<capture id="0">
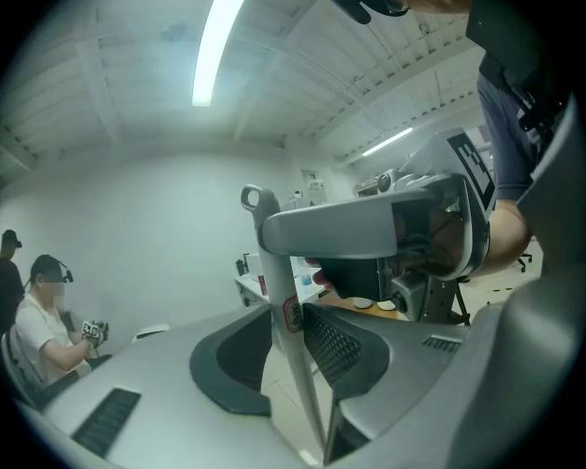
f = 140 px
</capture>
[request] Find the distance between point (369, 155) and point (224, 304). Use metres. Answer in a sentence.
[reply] Point (369, 155) and point (224, 304) are 4.89 m apart.
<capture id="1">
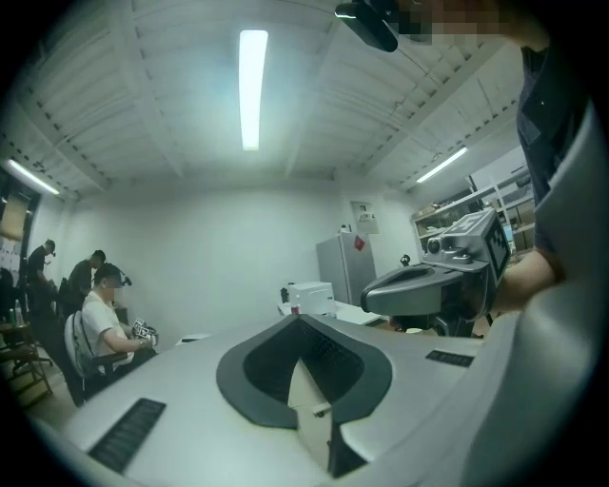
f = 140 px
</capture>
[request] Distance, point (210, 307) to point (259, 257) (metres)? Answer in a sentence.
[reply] Point (210, 307) and point (259, 257) sit about 0.92 m from each other.
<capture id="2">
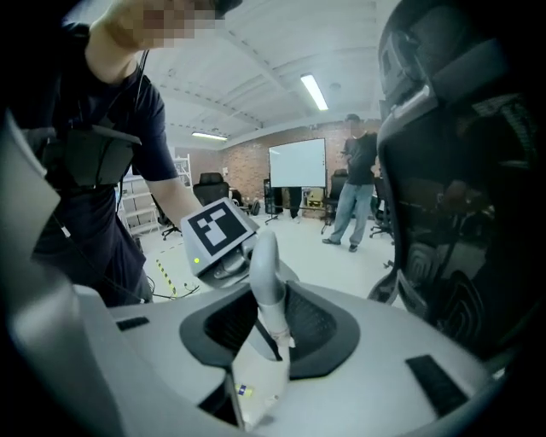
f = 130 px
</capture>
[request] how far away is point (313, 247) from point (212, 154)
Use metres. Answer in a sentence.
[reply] Going straight from point (212, 154) to point (313, 247) covers 5.57 m.
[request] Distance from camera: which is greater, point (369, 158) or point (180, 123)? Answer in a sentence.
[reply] Between point (369, 158) and point (180, 123), the object deeper in the scene is point (180, 123).
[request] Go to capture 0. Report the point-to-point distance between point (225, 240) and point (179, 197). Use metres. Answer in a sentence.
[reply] From point (225, 240) to point (179, 197) it is 0.77 m.
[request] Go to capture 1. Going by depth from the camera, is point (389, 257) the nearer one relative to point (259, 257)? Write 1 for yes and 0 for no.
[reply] 0
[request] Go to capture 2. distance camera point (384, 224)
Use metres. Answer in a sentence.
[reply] The image puts point (384, 224) at a depth of 1.78 m.
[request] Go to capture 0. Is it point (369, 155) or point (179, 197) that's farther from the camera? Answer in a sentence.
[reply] Of the two, point (369, 155) and point (179, 197), the farther is point (369, 155).
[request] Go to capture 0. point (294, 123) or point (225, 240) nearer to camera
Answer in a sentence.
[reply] Of point (225, 240) and point (294, 123), the one nearer the lens is point (225, 240).
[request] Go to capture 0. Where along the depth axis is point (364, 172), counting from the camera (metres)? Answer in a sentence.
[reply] Relative to the camera, point (364, 172) sits at a depth of 3.88 m.
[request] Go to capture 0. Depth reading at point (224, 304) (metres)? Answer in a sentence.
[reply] Point (224, 304) appears at a camera distance of 1.51 m.
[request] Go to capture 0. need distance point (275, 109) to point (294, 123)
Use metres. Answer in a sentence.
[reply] A string stretched from point (275, 109) to point (294, 123) would measure 0.47 m.
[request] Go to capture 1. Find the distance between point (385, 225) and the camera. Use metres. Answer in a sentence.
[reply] The estimated depth of point (385, 225) from the camera is 2.45 m.
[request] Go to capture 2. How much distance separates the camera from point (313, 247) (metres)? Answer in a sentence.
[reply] The camera's distance to point (313, 247) comes out to 1.88 m.
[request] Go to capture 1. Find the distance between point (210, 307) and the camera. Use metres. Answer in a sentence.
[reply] Measured from the camera, point (210, 307) is 1.56 m away.
